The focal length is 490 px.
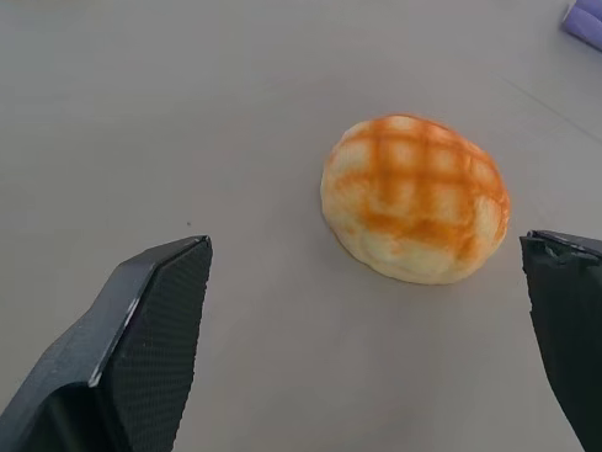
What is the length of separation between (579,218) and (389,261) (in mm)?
141

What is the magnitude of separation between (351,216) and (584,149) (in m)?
0.210

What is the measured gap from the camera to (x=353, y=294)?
0.693ft

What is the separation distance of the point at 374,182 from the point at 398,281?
50 millimetres

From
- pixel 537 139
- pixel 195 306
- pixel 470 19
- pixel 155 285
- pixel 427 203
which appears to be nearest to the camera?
pixel 155 285

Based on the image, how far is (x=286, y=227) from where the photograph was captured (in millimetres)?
224

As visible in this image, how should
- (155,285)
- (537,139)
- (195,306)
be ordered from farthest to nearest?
(537,139), (195,306), (155,285)

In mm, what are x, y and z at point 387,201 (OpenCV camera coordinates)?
(35, -10, 197)

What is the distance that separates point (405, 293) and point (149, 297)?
16.1cm

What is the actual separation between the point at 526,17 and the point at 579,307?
0.427 meters

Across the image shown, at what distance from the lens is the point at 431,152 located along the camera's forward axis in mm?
203

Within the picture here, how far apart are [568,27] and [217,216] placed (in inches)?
14.94

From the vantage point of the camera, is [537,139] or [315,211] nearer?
[315,211]

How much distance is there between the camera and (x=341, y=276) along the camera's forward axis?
215 mm

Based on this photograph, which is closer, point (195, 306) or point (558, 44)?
point (195, 306)

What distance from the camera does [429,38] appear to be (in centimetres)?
35.8

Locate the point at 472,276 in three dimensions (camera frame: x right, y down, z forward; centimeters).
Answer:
(8.2, 2.4, 22.9)

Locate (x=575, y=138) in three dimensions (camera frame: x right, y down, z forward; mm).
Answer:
(190, -60, 324)

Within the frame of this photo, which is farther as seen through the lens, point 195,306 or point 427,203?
point 427,203

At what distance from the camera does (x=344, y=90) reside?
29.5 centimetres

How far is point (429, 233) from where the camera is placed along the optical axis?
0.197m

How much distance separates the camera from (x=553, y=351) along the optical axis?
0.086 metres

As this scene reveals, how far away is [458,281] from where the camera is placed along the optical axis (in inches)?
8.89
